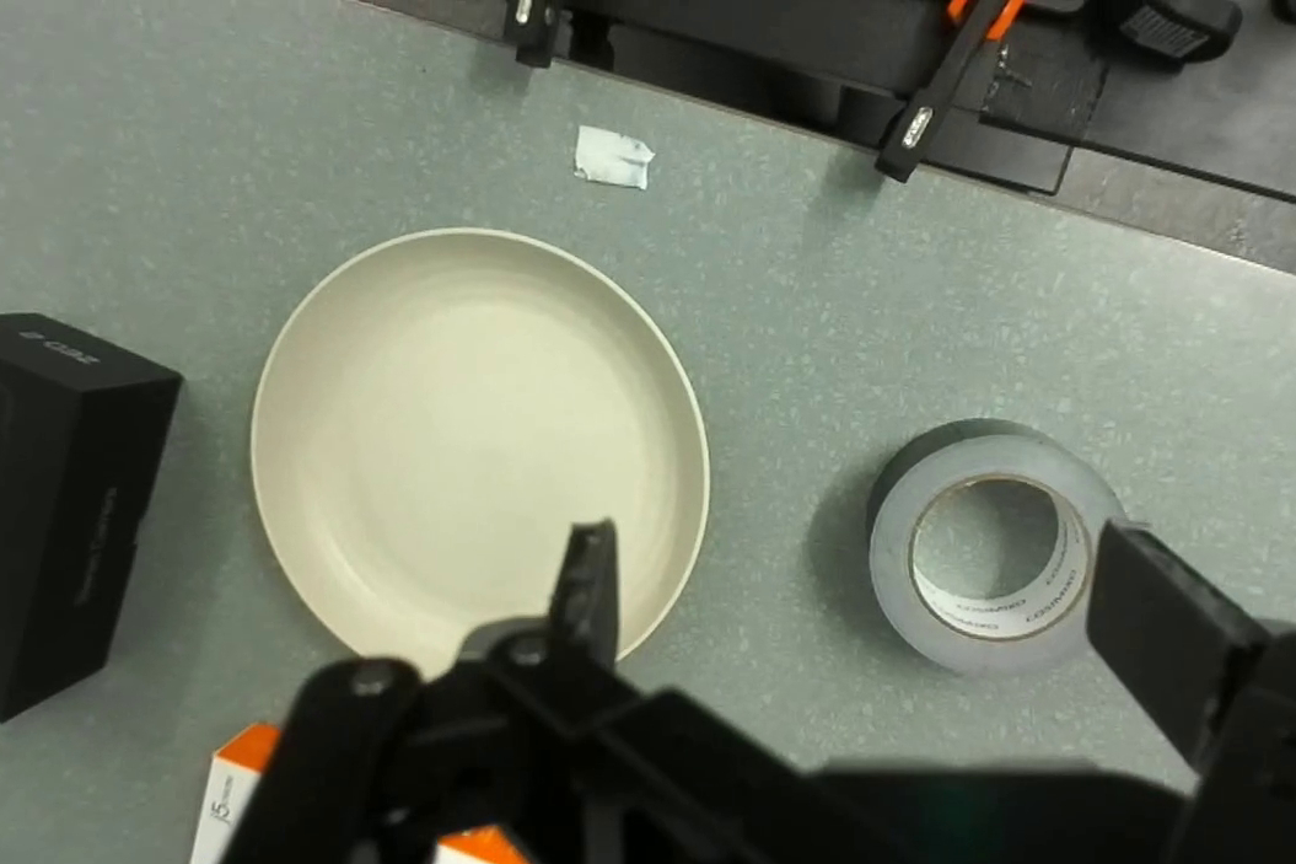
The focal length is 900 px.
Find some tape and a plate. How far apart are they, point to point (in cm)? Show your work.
Tape: at (1009, 631), depth: about 42.9 cm
Plate: at (479, 409), depth: about 49.9 cm
Difference across the image: about 28.8 cm
Depth difference = 49.9 - 42.9 = 7.0 cm
Total distance = sqrt(difference across the image^2 + depth difference^2) = sqrt(28.8^2 + 7.0^2) = 29.6 cm
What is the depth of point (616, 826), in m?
0.096
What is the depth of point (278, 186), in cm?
50.5
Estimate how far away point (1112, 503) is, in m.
0.406
